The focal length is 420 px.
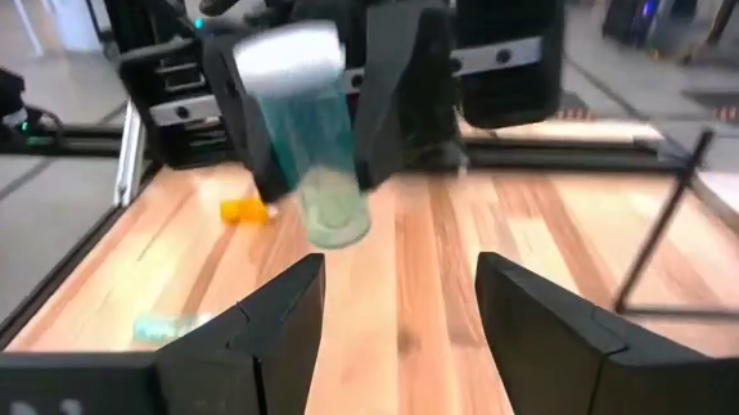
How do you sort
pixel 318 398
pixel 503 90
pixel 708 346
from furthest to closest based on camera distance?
pixel 708 346, pixel 318 398, pixel 503 90

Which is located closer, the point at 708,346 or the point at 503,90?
the point at 503,90

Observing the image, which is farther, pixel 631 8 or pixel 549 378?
pixel 631 8

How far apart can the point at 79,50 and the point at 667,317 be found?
458.0 centimetres

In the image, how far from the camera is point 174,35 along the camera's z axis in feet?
1.587

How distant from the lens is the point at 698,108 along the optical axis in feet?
10.006

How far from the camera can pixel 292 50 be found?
101 millimetres

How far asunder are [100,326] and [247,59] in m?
0.349

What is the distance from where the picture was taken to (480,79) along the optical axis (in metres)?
0.179

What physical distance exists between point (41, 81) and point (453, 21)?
3.886 m

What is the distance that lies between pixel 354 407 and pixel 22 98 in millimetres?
649

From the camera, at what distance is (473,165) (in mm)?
581

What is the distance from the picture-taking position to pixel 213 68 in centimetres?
16.1

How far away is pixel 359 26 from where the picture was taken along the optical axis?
17.2cm

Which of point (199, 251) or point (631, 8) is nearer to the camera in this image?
point (199, 251)

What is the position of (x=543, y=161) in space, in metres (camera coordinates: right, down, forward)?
(0.241, -0.065, 0.578)

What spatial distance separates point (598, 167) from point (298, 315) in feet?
1.995

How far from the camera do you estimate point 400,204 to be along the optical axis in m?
0.512

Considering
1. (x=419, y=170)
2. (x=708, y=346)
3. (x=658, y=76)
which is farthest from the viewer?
(x=658, y=76)

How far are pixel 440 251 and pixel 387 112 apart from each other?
33.3cm

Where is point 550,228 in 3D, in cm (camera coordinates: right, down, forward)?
(20.8, 2.3, 48.0)

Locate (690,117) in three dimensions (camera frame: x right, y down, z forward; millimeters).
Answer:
(2264, -635, 2915)

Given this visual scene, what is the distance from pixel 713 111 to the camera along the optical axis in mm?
3009
